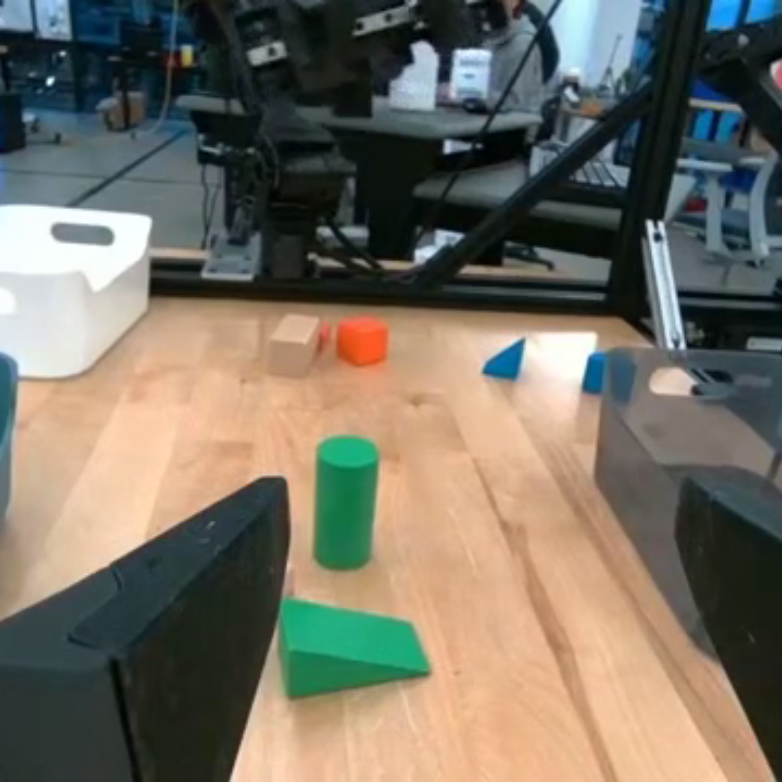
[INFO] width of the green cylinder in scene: 28mm.
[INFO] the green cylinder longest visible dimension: 65mm.
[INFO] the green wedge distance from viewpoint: 283mm.
